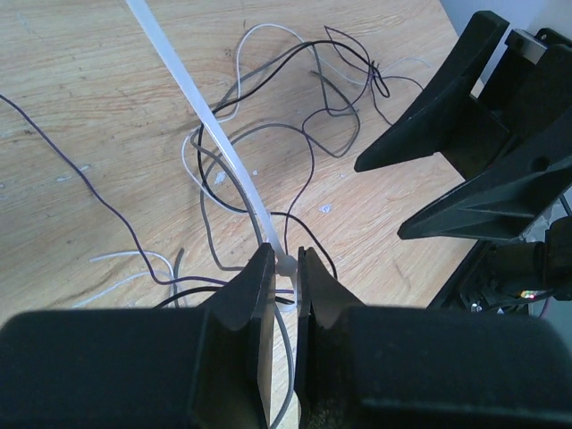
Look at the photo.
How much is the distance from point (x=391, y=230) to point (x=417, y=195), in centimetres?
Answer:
7.3 centimetres
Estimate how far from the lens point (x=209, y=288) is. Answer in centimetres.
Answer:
28.5 centimetres
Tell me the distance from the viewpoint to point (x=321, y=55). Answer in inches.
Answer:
16.2 inches
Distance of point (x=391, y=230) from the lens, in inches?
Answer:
16.2 inches
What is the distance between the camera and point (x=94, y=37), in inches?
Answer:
11.0 inches
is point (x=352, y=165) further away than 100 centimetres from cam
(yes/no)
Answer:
no
